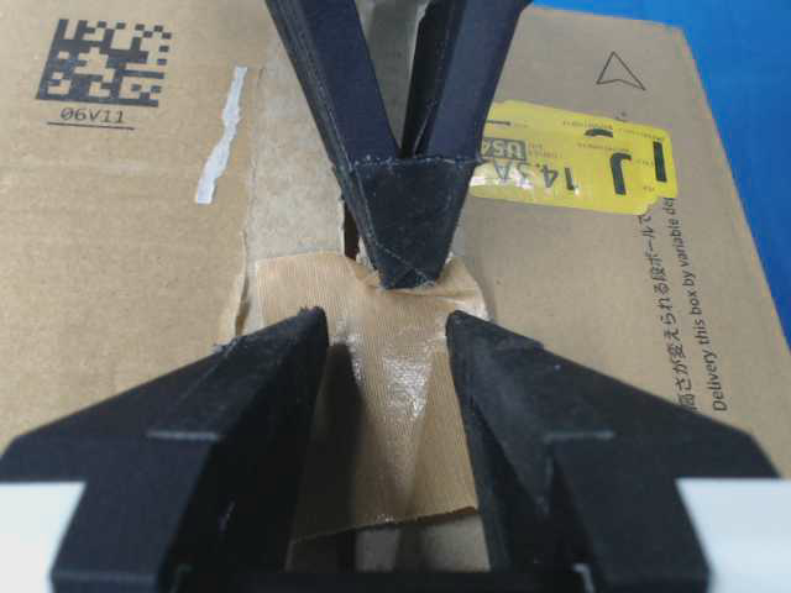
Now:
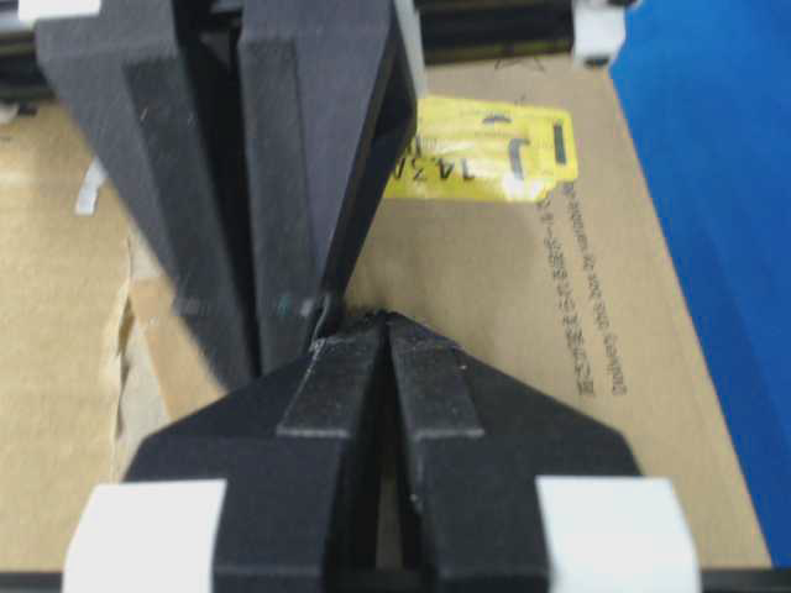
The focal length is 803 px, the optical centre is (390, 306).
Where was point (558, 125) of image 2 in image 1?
[657, 143]
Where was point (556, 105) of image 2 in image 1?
[656, 124]
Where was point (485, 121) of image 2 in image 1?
[587, 134]
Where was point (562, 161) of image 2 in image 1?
[663, 178]
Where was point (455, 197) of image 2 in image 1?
[558, 204]
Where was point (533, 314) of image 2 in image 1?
[634, 326]
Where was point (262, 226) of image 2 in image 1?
moved
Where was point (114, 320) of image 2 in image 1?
[231, 308]
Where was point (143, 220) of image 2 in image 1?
moved
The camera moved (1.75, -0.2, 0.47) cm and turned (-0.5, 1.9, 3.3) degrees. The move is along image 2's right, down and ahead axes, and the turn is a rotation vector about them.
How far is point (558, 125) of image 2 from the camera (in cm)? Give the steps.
Same point in image 1: (657, 143)
Lens distortion: small
Corrected for the turn = (657, 143) rotated by (0.5, -1.9, -3.3) degrees = (618, 123)
Parallax in x = 618 - 558 = 60 px
Pixels from centre = 618 - 390 = 228 px
Depth = (focal length * move right - pixels from centre * move ahead) / parallax = (803 * 1.75 - 228 * 0.47) / 60 = (1405.25 - 107.16) / 60 = 1298.09 / 60 = 21.6 cm
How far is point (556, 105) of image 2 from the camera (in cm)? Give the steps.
Same point in image 1: (656, 124)
Lens distortion: small
Corrected for the turn = (656, 124) rotated by (0.5, -1.9, -3.3) degrees = (616, 104)
Parallax in x = 616 - 556 = 60 px
Pixels from centre = 616 - 390 = 226 px
Depth = (focal length * move right - pixels from centre * move ahead) / parallax = (803 * 1.75 - 226 * 0.47) / 60 = (1405.25 - 106.22) / 60 = 1299.03 / 60 = 21.7 cm
